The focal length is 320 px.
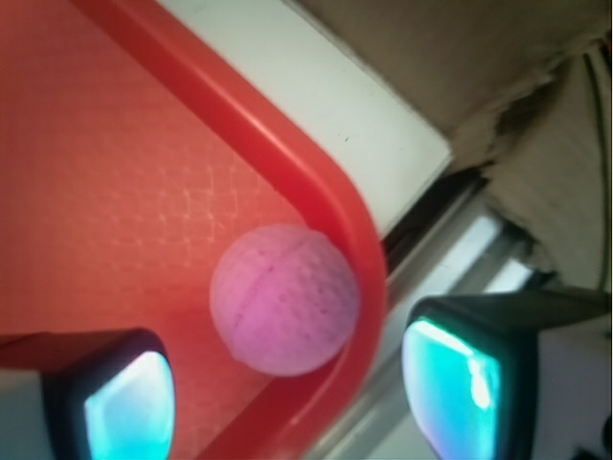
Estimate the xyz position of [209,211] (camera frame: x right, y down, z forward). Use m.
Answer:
(-0.029, -0.008, 0.113)

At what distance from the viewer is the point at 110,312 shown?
0.108 metres

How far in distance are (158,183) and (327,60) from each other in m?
0.081

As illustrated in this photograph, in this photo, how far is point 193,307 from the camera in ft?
0.363

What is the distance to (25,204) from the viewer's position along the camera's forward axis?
0.354 ft

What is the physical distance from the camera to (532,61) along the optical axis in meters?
0.081

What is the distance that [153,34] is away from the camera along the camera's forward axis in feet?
0.323

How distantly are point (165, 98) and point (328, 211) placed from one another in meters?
0.073

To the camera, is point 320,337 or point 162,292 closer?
point 320,337

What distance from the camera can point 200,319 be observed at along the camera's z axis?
0.111 meters

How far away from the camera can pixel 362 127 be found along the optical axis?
123mm

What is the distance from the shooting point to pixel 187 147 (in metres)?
0.113

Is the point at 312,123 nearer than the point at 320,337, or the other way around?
the point at 320,337

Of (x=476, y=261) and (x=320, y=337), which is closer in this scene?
(x=320, y=337)

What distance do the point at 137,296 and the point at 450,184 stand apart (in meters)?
0.126

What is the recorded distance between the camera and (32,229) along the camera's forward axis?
108mm

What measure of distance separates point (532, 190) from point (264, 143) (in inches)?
3.77

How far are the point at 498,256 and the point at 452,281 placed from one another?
0.020 meters

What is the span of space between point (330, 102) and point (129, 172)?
8.0cm

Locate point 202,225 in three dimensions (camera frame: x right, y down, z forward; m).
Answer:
(-0.031, -0.003, 0.112)

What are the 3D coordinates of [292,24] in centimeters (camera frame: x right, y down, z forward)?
(0.1, -8.4, 12.3)
